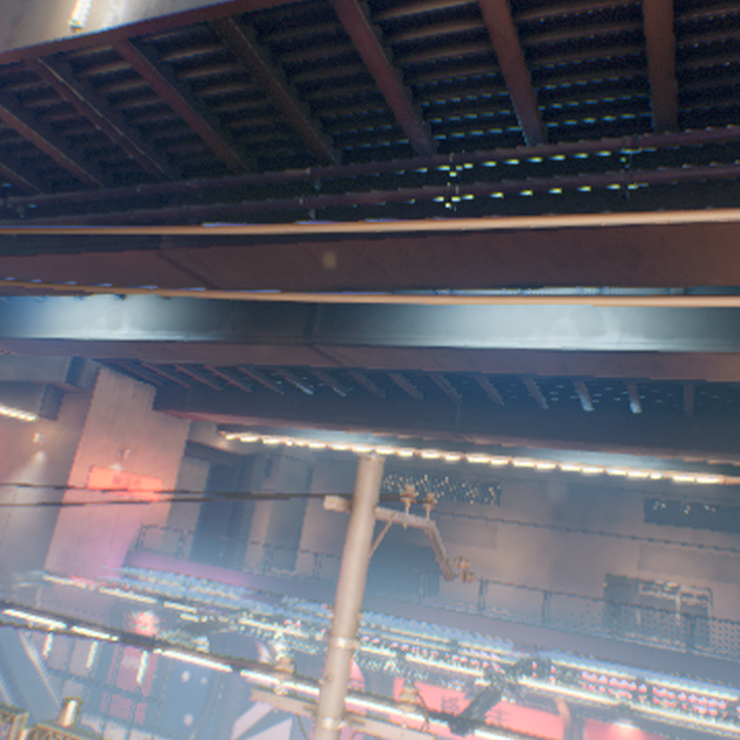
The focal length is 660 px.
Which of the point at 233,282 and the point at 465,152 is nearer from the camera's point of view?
the point at 465,152

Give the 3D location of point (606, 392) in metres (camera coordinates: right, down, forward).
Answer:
(8.61, 0.82, 23.38)

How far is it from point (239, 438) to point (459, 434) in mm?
17954

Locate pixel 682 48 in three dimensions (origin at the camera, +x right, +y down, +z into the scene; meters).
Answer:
(3.85, -3.95, 7.77)

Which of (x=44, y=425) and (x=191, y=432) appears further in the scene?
(x=191, y=432)

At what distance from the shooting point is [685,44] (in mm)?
7557

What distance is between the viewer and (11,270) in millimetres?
15535

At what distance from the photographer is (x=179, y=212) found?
12.2 m

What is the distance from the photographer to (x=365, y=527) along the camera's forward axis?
17.0ft

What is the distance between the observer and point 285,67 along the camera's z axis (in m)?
9.70

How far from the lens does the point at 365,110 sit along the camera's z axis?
32.7ft

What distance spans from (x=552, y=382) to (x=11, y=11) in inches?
728

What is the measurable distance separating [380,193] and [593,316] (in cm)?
629

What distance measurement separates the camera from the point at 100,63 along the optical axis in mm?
10561

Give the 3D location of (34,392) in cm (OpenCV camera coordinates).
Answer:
(-1466, 99, 3073)

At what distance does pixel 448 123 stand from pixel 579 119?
77.9 inches

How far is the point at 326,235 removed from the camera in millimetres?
11020

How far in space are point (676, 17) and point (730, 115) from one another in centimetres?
190

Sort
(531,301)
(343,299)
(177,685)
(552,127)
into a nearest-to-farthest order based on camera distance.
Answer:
(531,301), (343,299), (552,127), (177,685)

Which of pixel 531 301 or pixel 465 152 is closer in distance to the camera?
pixel 531 301

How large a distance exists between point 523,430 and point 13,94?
1961 cm

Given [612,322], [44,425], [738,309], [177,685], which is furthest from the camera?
[44,425]

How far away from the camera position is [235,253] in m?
12.2
